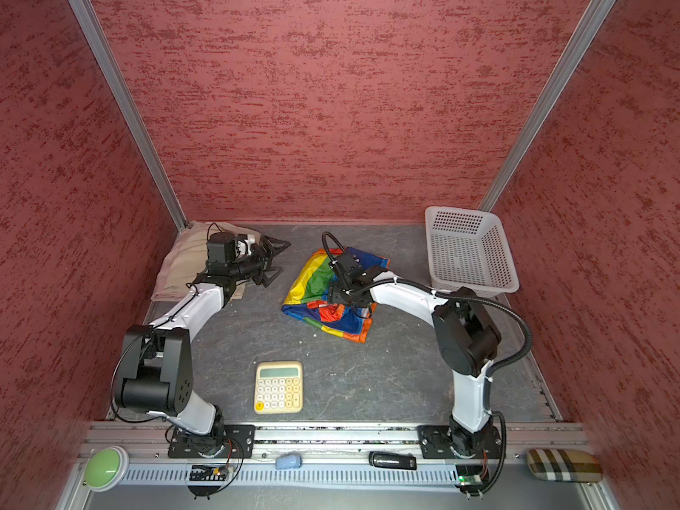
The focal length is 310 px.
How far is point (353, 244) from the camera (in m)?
1.189
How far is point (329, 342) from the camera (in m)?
0.925
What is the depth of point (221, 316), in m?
0.981
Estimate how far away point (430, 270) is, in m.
0.979
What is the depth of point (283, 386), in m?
0.819
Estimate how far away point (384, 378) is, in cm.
86.1
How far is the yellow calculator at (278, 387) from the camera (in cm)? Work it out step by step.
Actual span ≈ 12.9 cm
Endpoints: (254, 387), (303, 387)
Span in the image = 303 - 254 = 49 px
Depth = focal length * actual span / span in the image = 310 * 12.9 / 49 = 81.6 cm
